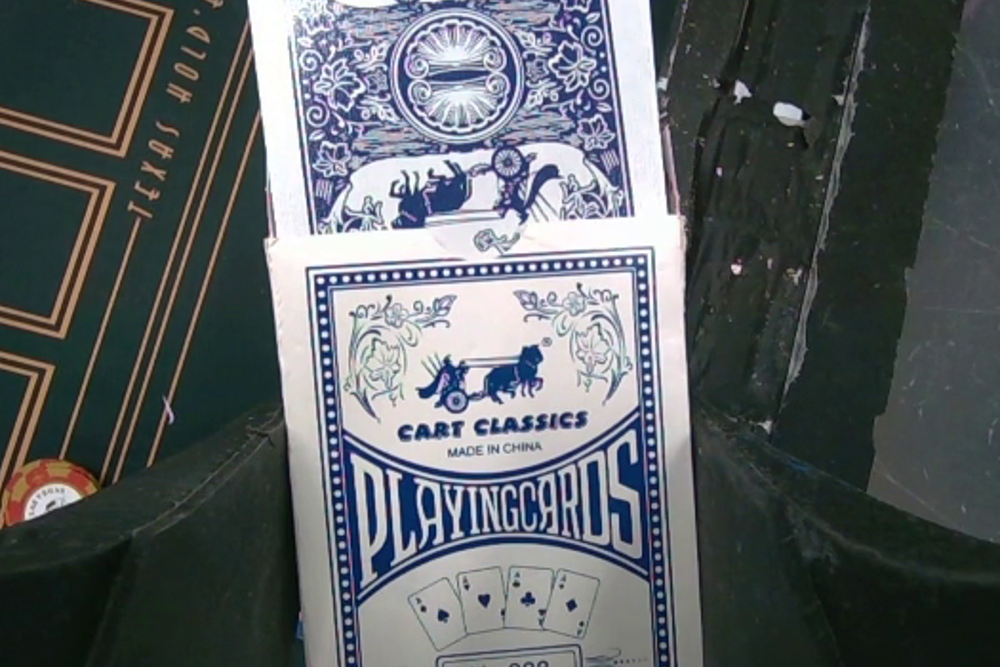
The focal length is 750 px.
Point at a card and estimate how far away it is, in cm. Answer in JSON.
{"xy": [450, 16], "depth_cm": 12.1}
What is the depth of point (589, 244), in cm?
11.9
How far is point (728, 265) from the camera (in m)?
0.40
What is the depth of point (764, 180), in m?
0.40
